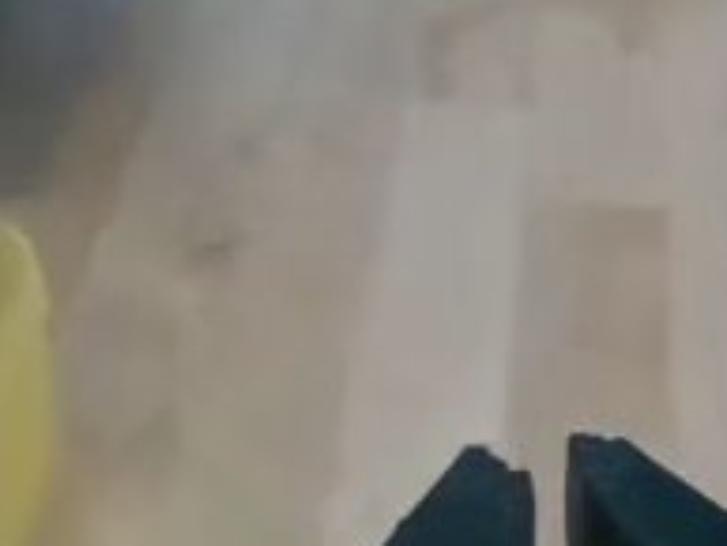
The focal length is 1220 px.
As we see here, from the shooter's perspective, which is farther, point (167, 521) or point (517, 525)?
point (167, 521)

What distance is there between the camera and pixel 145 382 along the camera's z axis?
1.199 feet

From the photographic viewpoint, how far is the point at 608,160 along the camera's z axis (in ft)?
1.397

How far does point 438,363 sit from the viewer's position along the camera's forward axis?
36.6 centimetres

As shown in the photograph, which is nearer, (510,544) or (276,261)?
(510,544)

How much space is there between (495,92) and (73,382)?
189 millimetres

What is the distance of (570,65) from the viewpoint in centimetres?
46.3

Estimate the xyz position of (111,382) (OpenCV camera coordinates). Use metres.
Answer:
(-0.074, 0.032, 0.366)

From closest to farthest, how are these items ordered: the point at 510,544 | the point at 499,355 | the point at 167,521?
the point at 510,544, the point at 167,521, the point at 499,355

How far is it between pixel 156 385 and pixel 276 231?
0.072 meters

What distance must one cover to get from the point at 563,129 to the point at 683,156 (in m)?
0.044

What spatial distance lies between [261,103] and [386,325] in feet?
0.394

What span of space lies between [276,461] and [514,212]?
12.3 cm

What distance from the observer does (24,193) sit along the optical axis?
1.396ft

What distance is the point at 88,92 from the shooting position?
46.3 cm

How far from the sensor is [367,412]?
354 millimetres

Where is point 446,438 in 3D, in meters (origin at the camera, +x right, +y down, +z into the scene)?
(0.024, 0.047, 0.346)

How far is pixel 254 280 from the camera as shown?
392 mm

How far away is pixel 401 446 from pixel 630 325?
3.27 inches

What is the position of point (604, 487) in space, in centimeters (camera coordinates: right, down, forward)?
(1.8, 1.6, 9.2)

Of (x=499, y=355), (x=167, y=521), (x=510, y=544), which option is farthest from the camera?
(x=499, y=355)

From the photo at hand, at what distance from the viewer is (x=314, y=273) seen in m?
0.394
